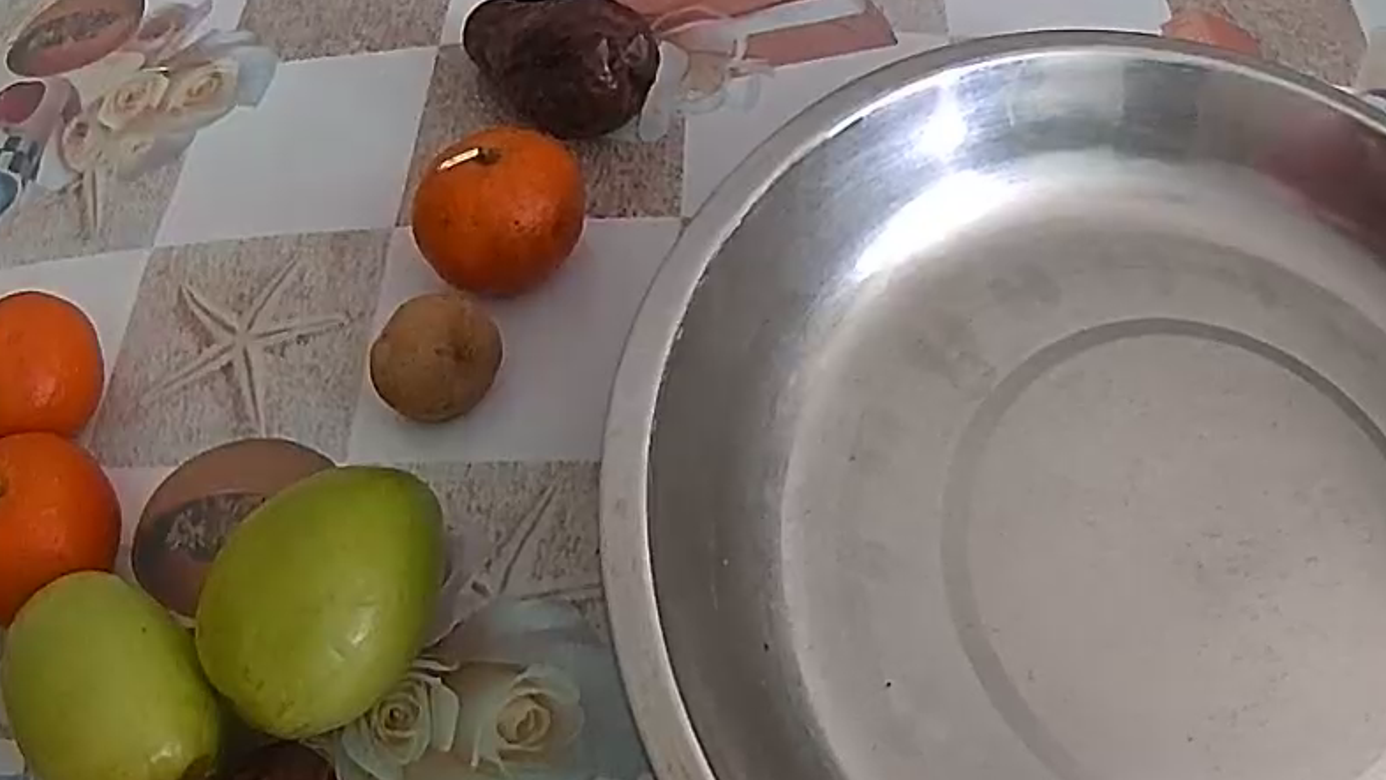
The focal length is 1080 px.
Q: Trimming one side off the image so that the part of the steel bowl at (1110, 461) is cut out, which side goes, the left or right?
A: Right.
Q: Suppose a fan blew on the small round tan-brown fruit at (434, 357) from the side that faces away from the centre of the picture. Which way would it get pushed, left or right?
A: Right.
